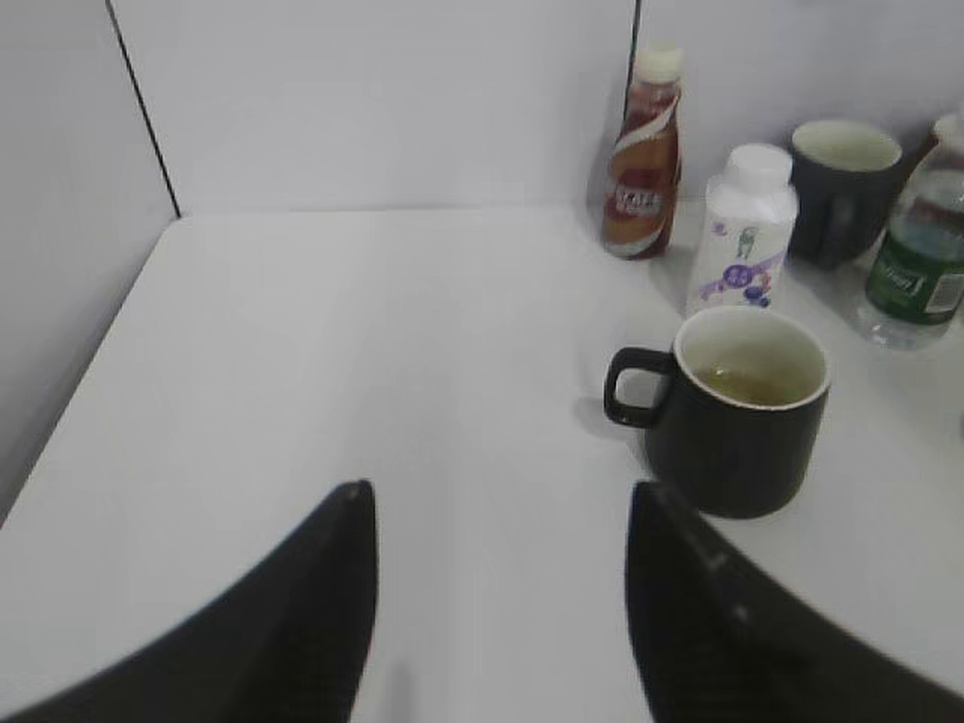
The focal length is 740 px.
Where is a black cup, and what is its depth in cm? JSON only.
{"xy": [750, 407], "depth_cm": 36.7}
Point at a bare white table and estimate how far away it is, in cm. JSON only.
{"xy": [332, 347], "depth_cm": 53.1}
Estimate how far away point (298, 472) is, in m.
0.45
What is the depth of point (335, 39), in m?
0.57
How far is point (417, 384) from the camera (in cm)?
50.0
